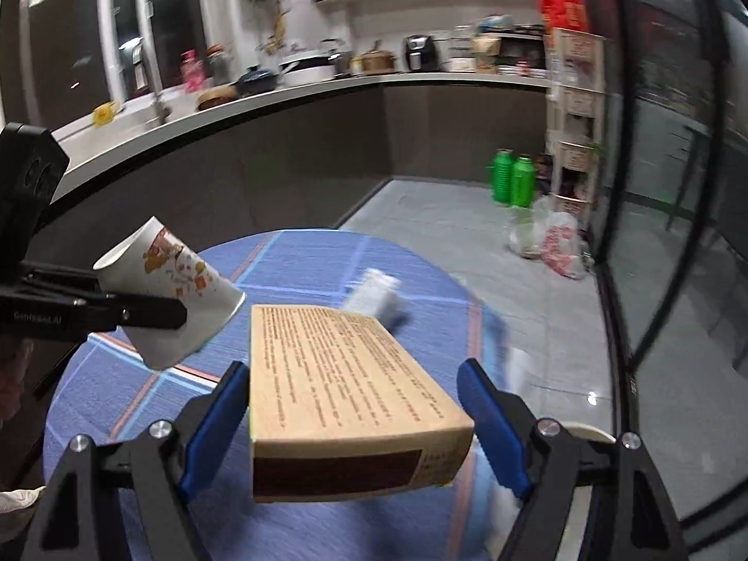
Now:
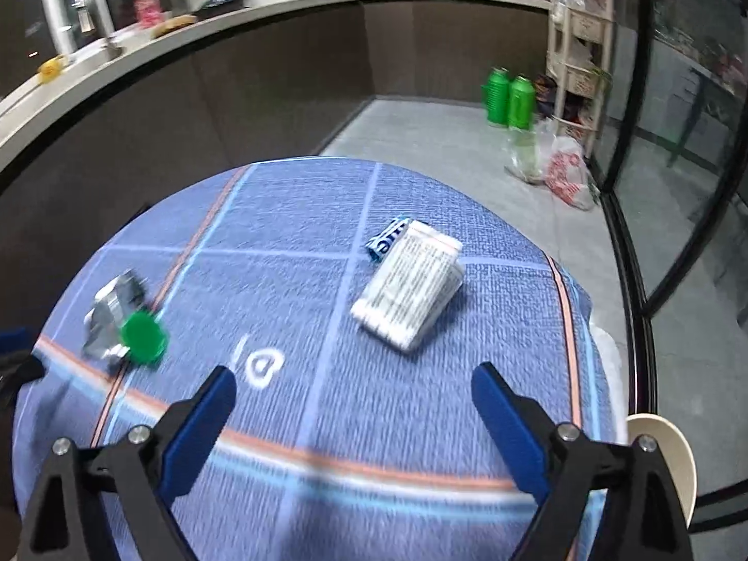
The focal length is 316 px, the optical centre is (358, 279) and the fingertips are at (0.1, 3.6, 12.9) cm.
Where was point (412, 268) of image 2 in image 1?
[367, 293]
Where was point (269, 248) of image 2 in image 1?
[285, 286]
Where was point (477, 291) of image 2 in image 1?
[413, 314]
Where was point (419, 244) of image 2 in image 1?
[372, 282]
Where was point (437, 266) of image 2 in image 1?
[382, 295]
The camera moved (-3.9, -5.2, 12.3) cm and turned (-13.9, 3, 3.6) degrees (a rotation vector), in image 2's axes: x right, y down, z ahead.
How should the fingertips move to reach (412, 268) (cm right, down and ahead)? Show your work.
In image 1: (367, 293)
Lens distortion: small
With the camera's turn undone = (367, 293) rotated by (13.9, -3, -3.6) degrees = (349, 215)
Parallax in x = 349 − 412 = -63 px
Pixels from centre = 349 − 358 = -9 px
Depth = (focal length × move right − pixels from centre × move ahead) / parallax = (316 × (-3.9) − (-9) × 12.3) / (-63) = (-1232.4 − (-110.7)) / (-63) = -1121.7 / (-63) = 17.8 cm
Right of the camera = (x − centre x) × depth / focal length = (412 − 358) × 17.8 / 316 = 3.0 cm
Down from the camera = (y − centre y) × depth / focal length = (268 − 279) × 17.8 / 316 = -0.6 cm
From the fingertips = (right, down, depth) − fingertips = (3.0, -0.6, 17.8) − (0.1, 3.6, 12.9) = (2.9, -4.2, 4.9) cm
Between the fingers? no
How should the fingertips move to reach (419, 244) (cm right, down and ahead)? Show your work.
In image 1: (372, 282)
Lens distortion: small
With the camera's turn undone = (372, 282) rotated by (13.9, -3, -3.6) degrees = (353, 204)
Parallax in x = 353 − 419 = -66 px
Pixels from centre = 353 − 358 = -5 px
Depth = (focal length × move right − pixels from centre × move ahead) / parallax = (316 × (-3.9) − (-5) × 12.3) / (-66) = (-1232.4 − (-61.5)) / (-66) = -1170.9 / (-66) = 17.7 cm
Right of the camera = (x − centre x) × depth / focal length = (419 − 358) × 17.7 / 316 = 3.4 cm
Down from the camera = (y − centre y) × depth / focal length = (244 − 279) × 17.7 / 316 = -2.0 cm
From the fingertips = (right, down, depth) − fingertips = (3.4, -2.0, 17.7) − (0.1, 3.6, 12.9) = (3.3, -5.6, 4.8) cm
Between the fingers? no
